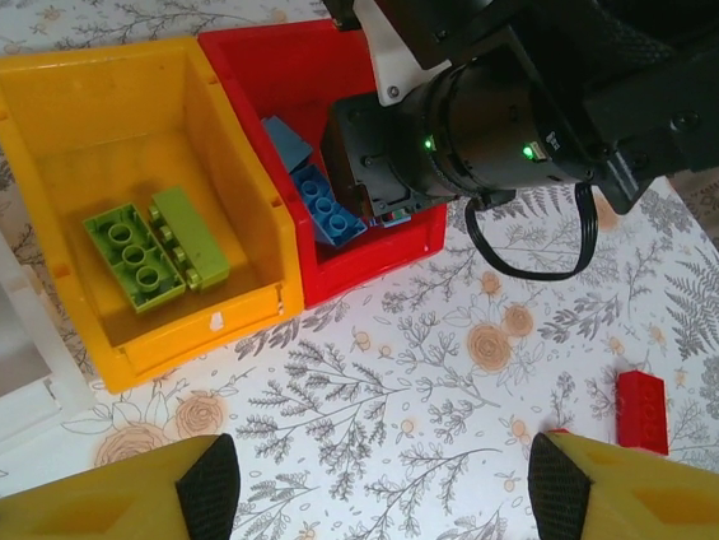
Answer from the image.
distance camera to the yellow bin at <116, 97>:
31.0 cm
the surface at <550, 251> depth:
45.4 cm
camera depth of the surface at <103, 173>:
33.5 cm
farther from camera (the surface at <458, 89> vs the surface at <411, 310>):
The surface at <411, 310>
